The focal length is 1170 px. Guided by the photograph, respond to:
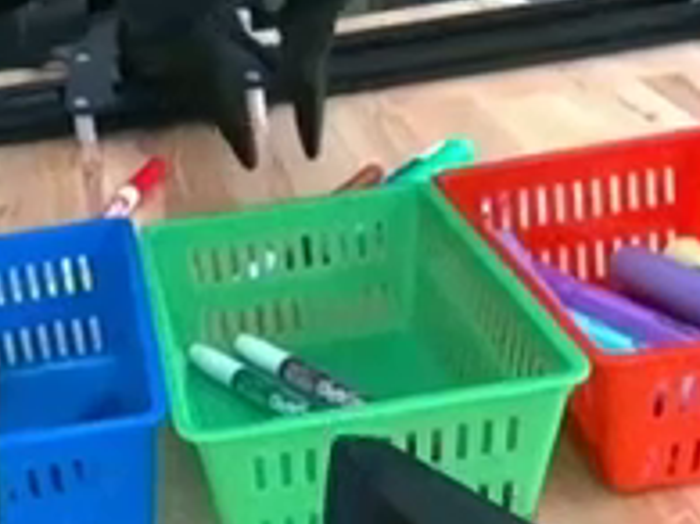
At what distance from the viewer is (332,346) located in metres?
0.464

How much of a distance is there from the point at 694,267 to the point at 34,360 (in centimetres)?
24.3

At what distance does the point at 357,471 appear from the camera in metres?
0.101

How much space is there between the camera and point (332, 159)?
65.3 cm

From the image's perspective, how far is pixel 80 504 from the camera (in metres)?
0.329

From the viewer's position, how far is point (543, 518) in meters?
0.364

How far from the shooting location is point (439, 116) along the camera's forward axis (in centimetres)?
69.8

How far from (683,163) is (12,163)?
0.390 meters

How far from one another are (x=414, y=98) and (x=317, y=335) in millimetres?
297

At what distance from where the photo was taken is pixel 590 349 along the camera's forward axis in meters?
0.354

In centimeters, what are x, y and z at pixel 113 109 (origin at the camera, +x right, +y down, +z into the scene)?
(-14.9, -9.7, 73.1)

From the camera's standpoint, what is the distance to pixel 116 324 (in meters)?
0.453

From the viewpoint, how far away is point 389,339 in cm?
46.6

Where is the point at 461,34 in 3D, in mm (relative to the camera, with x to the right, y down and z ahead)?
(66, -146, 796)

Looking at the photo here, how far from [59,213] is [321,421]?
13.42 inches

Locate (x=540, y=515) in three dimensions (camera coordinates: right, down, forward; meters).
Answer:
(0.053, 0.074, 0.365)

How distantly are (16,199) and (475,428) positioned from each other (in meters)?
0.386
